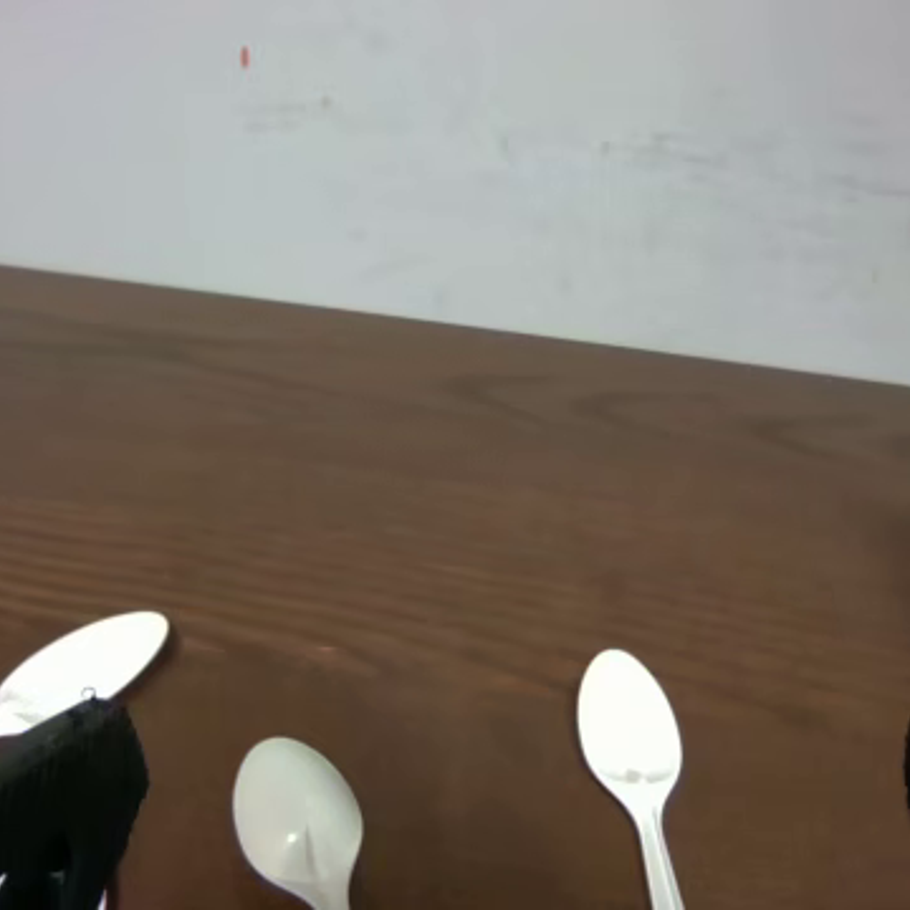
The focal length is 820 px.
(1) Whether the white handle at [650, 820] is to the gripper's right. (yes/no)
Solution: yes
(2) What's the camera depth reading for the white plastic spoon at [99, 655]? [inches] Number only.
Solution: 11.6
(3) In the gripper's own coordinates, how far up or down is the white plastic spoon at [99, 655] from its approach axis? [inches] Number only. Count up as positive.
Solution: -4.8
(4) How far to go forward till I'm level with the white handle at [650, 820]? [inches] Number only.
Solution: 4.8
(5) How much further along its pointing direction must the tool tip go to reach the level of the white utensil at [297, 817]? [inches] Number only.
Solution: 4.4
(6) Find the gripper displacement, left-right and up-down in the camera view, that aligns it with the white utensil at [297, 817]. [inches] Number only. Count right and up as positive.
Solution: (-2.7, -5.7)
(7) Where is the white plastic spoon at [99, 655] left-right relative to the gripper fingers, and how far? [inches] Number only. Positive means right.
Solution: -5.9
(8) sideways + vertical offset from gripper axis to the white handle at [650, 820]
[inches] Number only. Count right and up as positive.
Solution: (1.8, -6.3)
